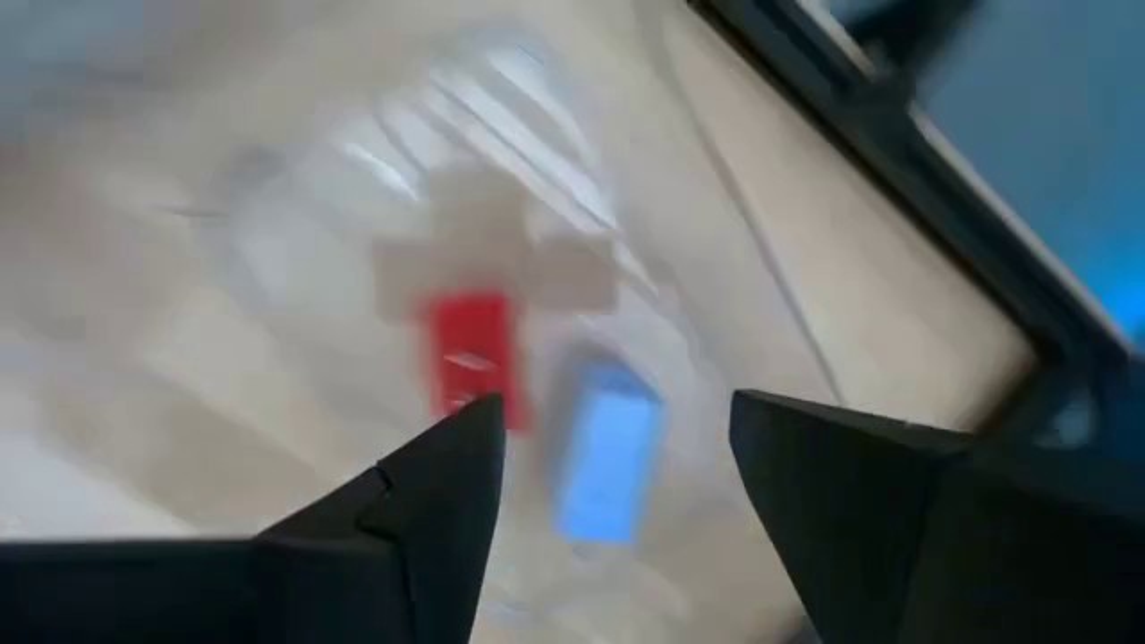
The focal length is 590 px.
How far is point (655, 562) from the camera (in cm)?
27.0
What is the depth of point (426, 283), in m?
0.233
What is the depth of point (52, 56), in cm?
20.1
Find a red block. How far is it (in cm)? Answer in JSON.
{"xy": [473, 358], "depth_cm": 18.3}
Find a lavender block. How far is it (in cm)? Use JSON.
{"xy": [605, 444], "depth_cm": 20.0}
